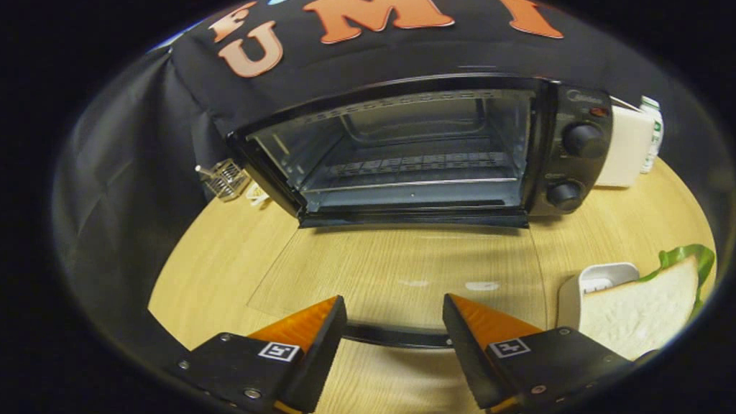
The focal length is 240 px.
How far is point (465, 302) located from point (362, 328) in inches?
5.57

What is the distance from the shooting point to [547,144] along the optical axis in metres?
0.14

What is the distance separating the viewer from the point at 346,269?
0.29m

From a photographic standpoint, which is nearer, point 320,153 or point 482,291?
point 482,291

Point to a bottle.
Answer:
(657, 136)

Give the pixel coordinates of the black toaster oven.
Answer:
(422, 152)

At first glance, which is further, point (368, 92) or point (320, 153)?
point (320, 153)

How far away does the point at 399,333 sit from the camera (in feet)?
0.65

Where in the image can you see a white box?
[627, 145]

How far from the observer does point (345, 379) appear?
0.18 m

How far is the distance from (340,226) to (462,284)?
0.20m

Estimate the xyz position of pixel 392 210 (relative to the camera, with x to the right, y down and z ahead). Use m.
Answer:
(0.031, 0.004, 0.292)

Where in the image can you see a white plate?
(591, 282)

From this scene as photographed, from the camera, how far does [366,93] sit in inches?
6.62

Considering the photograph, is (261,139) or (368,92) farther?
(261,139)

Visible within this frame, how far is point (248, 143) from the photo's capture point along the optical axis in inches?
9.89

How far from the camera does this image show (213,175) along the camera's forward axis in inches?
21.42

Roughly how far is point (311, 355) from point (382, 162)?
338mm

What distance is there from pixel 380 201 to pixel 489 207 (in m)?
0.14

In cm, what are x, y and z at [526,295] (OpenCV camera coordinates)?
(15.3, 9.9, 17.6)

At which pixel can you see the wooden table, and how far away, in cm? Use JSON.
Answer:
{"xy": [214, 267], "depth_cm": 40.4}

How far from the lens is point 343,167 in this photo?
15.22 inches
